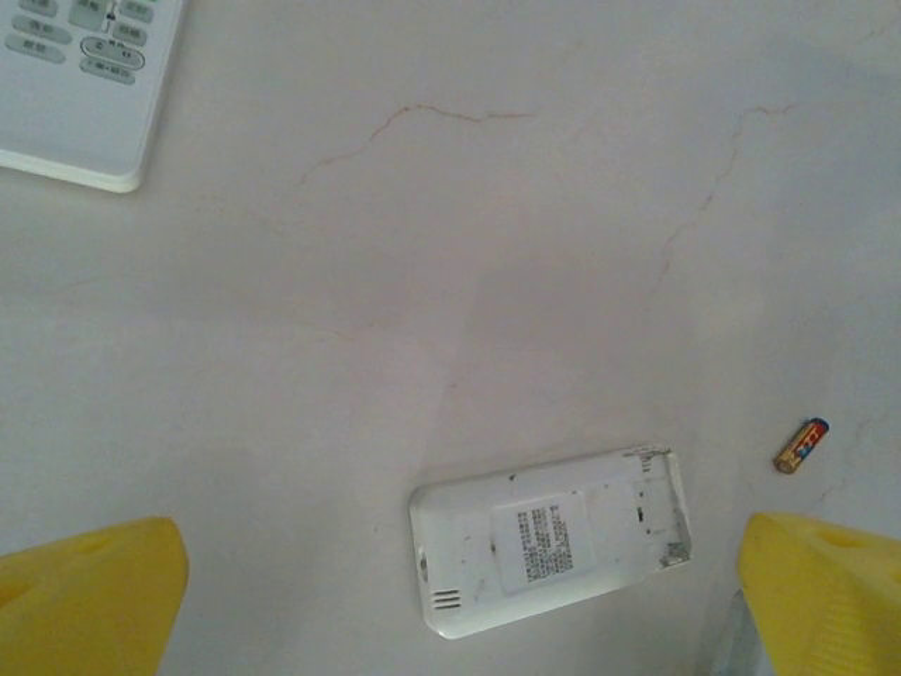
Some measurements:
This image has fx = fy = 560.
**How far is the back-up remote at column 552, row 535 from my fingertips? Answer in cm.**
13.2 cm.

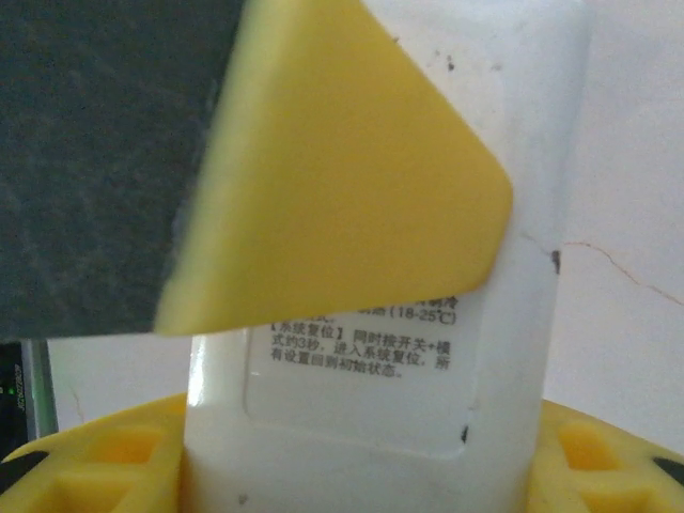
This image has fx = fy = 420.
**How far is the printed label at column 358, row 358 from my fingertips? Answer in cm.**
4.2 cm.

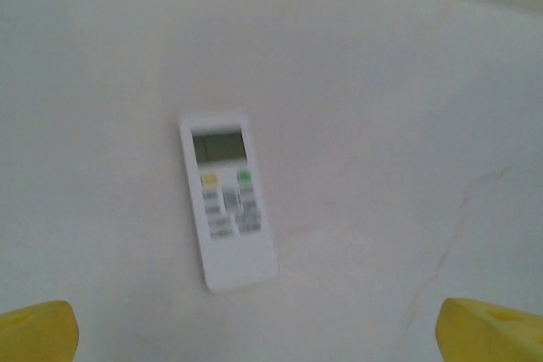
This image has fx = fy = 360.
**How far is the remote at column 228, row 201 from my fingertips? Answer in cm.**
17.6 cm.

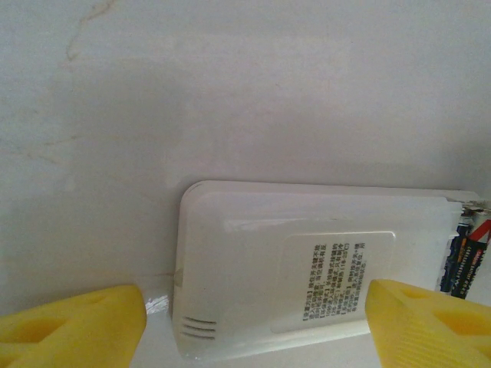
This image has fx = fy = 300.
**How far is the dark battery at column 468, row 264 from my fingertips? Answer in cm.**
8.6 cm.

